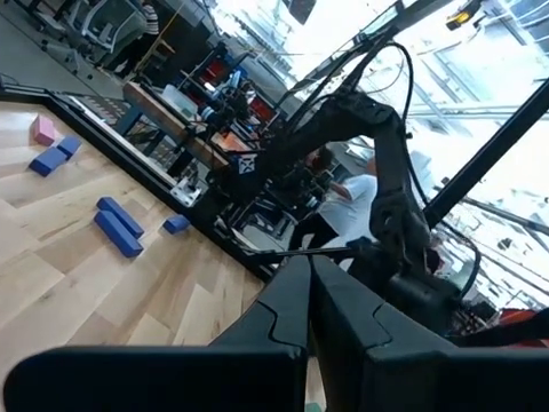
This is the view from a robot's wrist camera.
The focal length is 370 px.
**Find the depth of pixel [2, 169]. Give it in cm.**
Roughly 44 cm

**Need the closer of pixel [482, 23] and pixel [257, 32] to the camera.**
Pixel [482, 23]

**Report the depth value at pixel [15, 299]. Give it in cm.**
Roughly 31 cm

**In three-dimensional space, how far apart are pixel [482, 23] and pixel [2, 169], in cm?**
Roughly 390 cm

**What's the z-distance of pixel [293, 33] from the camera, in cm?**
Roughly 463 cm

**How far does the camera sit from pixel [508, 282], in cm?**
Roughly 465 cm

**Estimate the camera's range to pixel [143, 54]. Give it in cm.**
Roughly 512 cm

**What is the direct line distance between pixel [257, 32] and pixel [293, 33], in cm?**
Roughly 46 cm

